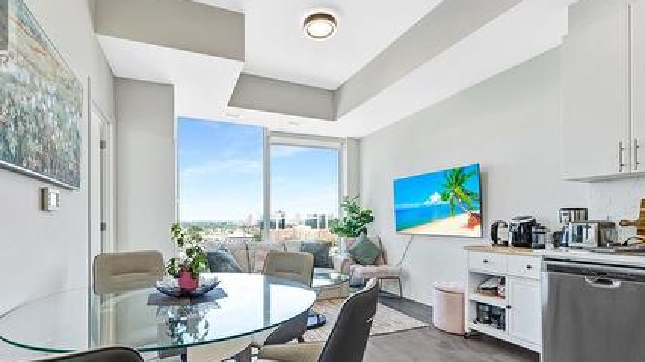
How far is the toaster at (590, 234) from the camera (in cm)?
224.8
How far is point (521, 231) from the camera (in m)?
3.023
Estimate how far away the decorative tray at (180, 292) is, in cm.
179.7
